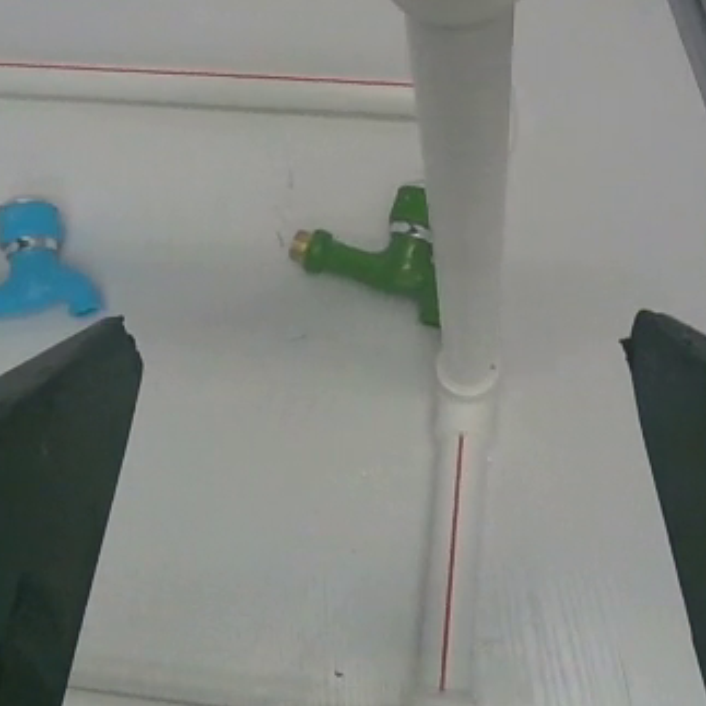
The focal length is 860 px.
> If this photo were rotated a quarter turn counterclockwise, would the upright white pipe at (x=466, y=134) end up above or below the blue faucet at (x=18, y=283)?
above
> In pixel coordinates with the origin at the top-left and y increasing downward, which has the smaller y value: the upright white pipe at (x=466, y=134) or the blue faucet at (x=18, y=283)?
the upright white pipe
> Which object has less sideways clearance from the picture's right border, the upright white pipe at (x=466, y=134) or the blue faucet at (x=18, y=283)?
the upright white pipe
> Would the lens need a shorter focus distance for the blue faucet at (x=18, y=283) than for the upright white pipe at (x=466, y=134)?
no
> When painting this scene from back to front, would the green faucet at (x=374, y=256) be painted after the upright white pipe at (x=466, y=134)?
no
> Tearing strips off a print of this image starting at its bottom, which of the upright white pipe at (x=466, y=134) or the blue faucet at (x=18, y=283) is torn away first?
the blue faucet
